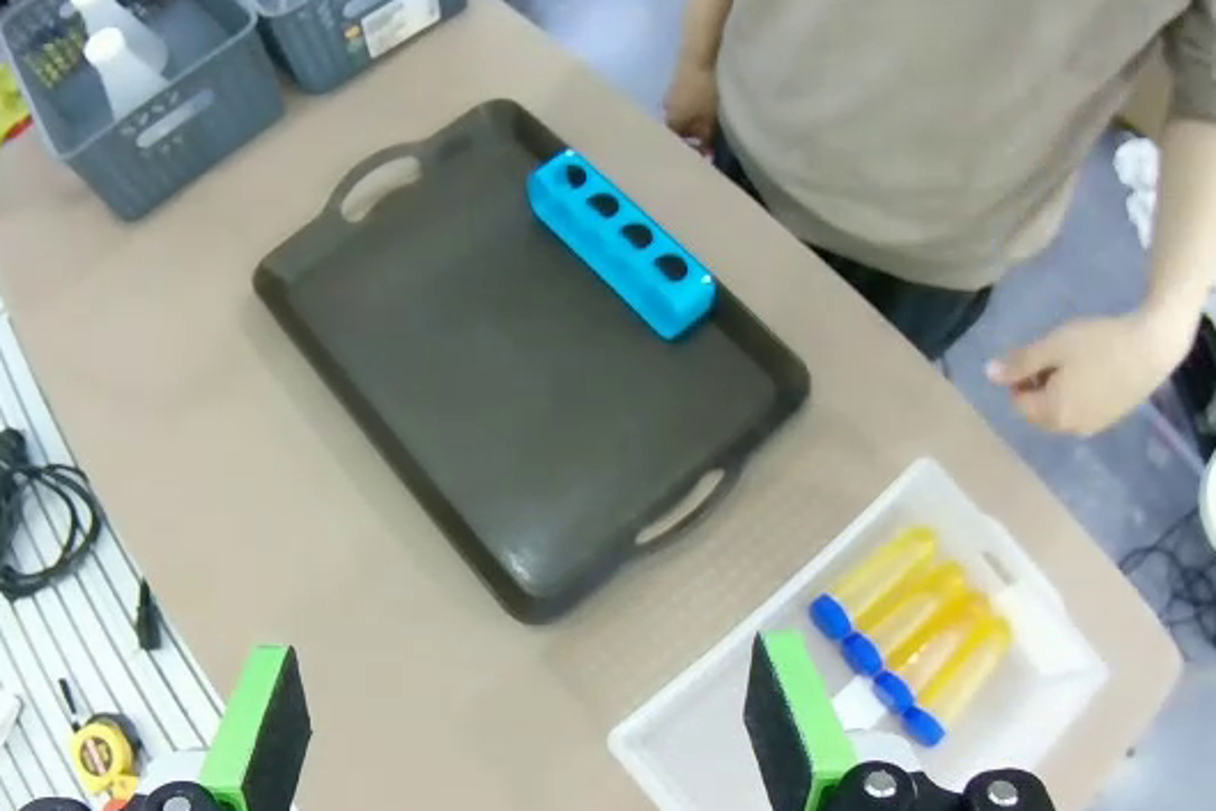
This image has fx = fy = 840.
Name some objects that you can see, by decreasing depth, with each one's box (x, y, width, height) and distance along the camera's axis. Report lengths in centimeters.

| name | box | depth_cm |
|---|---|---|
| white plastic bottle | [83, 28, 83, 89] | 69.3 |
| yellow tape measure | [71, 715, 67, 82] | 67.3 |
| dark brown tray | [255, 101, 554, 522] | 63.1 |
| blue tube rack | [529, 149, 188, 191] | 60.9 |
| yellow tube | [809, 526, 129, 115] | 54.7 |
| yellow tube | [903, 613, 108, 131] | 50.5 |

